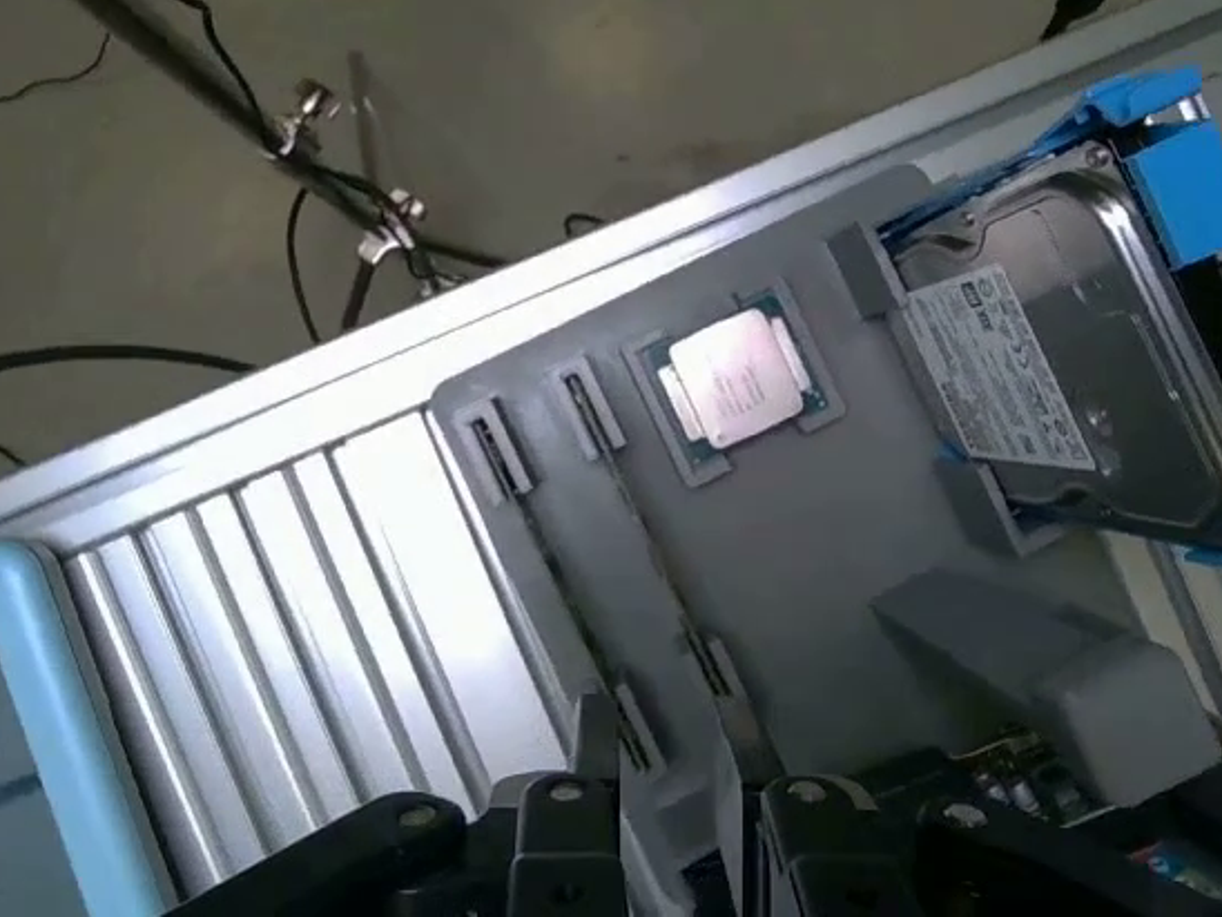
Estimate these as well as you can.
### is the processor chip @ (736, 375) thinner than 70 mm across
Yep

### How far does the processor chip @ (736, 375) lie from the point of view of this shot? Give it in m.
0.316 m

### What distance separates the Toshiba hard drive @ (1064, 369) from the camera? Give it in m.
0.229 m

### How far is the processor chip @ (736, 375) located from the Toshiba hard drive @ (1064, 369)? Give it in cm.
11.3 cm

